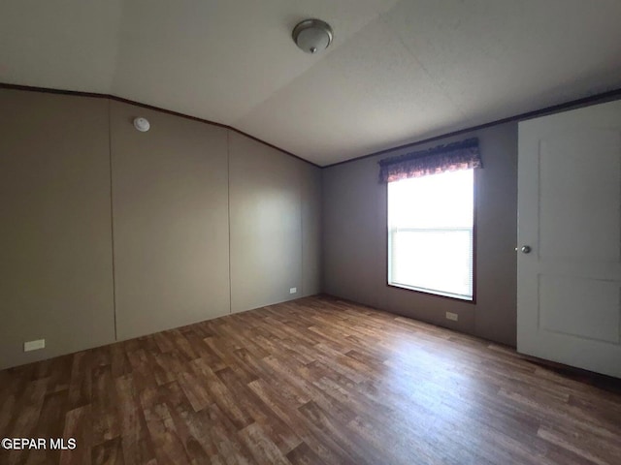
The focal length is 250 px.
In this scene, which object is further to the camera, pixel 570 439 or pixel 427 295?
pixel 427 295

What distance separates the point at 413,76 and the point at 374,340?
8.19 feet

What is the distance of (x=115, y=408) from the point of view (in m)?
1.64

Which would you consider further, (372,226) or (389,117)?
(372,226)

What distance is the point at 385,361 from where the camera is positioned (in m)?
2.21

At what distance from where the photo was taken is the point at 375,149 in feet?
11.6

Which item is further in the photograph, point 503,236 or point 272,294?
point 272,294

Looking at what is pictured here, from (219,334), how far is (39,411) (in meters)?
1.39

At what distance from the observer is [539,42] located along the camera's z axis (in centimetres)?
161

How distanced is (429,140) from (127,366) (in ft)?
12.8

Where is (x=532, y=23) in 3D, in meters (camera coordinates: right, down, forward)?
(1.33, -1.26, 1.50)

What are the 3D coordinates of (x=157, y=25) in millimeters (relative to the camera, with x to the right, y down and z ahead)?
(-1032, -1399, 1683)

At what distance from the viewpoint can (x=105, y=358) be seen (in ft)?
7.54

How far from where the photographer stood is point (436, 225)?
3.10m

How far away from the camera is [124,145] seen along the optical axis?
2.67 m

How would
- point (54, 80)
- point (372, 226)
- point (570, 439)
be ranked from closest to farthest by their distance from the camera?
point (570, 439) → point (54, 80) → point (372, 226)

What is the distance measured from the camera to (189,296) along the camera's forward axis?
3.09m

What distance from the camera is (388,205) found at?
3549mm

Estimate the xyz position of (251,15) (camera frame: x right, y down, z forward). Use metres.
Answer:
(-0.38, -1.39, 1.60)

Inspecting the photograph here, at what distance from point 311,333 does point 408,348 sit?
3.32 ft

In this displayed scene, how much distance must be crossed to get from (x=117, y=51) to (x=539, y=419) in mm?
3866

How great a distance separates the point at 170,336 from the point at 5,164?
213 centimetres

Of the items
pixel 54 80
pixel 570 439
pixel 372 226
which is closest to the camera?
pixel 570 439
